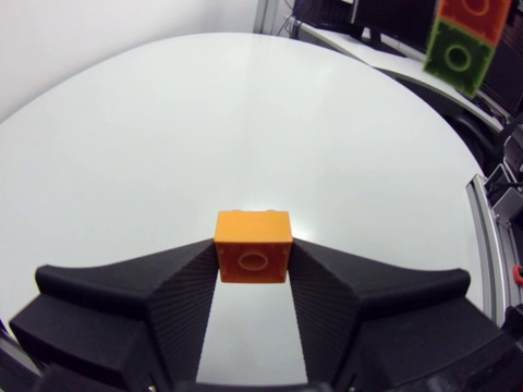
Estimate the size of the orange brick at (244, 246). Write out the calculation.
Real span ≈ 2.9 cm
Endpoints: (216, 246), (290, 246)
Apparent span = 290 - 216 = 74 px
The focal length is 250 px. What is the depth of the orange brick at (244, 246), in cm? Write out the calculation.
Depth = focal length · real span / apparent span = 250 · 2.9 / 74 = 9.8 cm
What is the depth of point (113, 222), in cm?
22.0
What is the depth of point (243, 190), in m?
0.27
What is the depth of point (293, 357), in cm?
15.8
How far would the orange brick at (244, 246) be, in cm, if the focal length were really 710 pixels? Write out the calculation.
Depth = focal length · real span / apparent span = 710 · 2.9 / 74 = 27.8 cm
